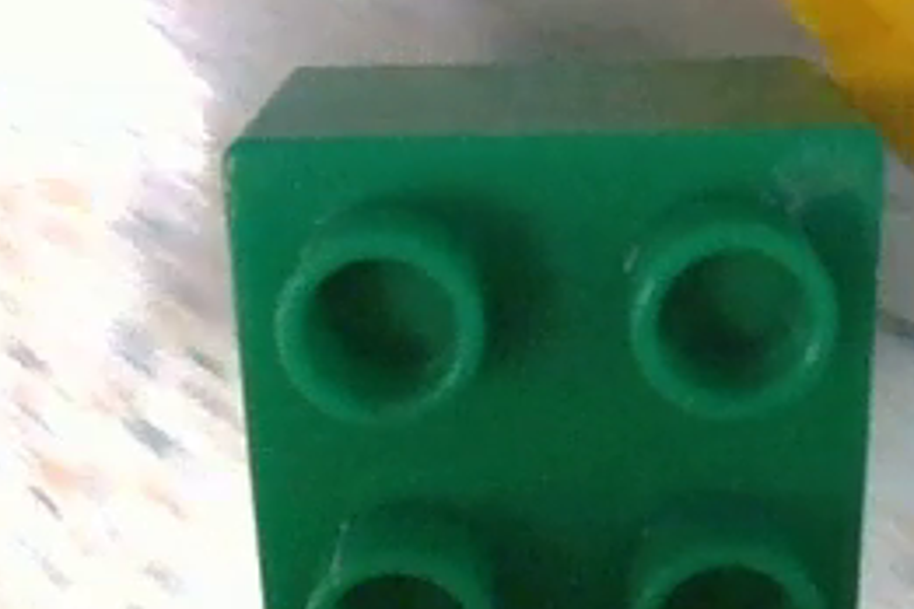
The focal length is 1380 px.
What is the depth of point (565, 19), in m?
0.099
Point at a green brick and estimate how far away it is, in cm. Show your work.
Location: (558, 306)
Edge pixels: (264, 560), (856, 560)
Apparent size = 856 − 264 = 592 px
Physical size ≈ 3.2 cm
Depth = focal length × physical size ÷ apparent size = 1380 × 3.2 ÷ 592 = 7.5 cm
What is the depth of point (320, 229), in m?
0.068
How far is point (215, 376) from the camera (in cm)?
11.1
